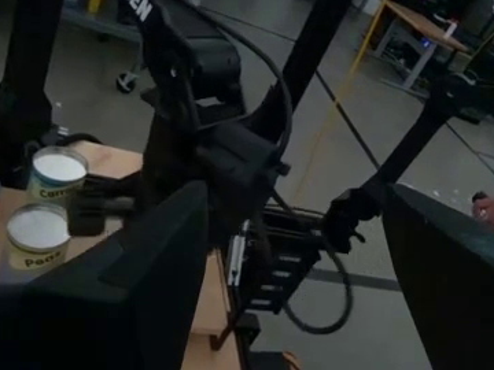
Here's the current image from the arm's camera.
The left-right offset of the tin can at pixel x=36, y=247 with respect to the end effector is 24.3 cm to the left.
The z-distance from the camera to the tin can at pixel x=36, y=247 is 45.1 cm.
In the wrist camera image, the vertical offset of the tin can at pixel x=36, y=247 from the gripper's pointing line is 21.1 cm down.
